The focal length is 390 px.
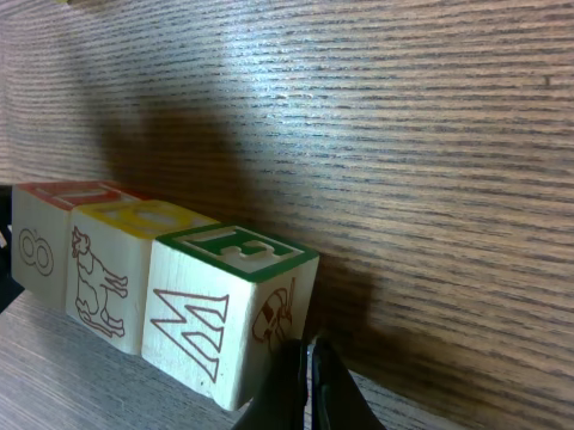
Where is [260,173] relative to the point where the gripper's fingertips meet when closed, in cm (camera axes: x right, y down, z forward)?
(-1.2, -4.5, 0.8)

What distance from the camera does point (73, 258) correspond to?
3.87 inches

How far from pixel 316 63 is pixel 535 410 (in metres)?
0.087

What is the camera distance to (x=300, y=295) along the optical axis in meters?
0.088

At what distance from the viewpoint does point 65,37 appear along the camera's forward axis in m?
0.142

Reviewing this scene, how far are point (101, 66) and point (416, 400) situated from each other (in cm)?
13.8

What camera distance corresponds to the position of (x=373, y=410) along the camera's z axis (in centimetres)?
9.3

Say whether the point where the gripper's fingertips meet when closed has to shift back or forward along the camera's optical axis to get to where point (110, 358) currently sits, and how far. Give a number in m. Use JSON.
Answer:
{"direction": "forward", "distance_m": 0.055}

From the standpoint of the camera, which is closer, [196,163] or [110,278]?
[110,278]

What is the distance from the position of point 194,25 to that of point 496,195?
0.296 ft

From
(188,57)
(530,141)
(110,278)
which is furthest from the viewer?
(188,57)

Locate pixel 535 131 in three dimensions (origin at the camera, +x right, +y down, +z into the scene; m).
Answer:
(0.046, -0.015, 0.069)

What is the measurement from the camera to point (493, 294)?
0.076 m

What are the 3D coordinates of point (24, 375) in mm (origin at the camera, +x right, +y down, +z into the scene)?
(-124, 76, 189)

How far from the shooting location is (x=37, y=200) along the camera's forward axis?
104 mm

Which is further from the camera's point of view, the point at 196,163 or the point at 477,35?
the point at 196,163

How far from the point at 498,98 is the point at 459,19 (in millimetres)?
17

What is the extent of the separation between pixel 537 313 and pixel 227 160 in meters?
0.082

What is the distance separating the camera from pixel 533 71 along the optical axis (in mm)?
68

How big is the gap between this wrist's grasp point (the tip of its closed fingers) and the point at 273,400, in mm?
33

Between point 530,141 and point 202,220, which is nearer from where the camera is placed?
point 530,141

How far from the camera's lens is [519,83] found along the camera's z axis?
69 millimetres

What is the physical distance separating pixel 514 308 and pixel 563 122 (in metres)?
0.036

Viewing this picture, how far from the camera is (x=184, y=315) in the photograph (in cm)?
8.1

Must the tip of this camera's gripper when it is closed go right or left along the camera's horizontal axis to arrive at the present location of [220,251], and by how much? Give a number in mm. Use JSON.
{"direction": "left", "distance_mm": 20}

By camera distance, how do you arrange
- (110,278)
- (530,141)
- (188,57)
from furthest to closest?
(188,57), (110,278), (530,141)

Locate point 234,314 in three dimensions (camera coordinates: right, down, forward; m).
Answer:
(-0.010, 0.019, 0.075)
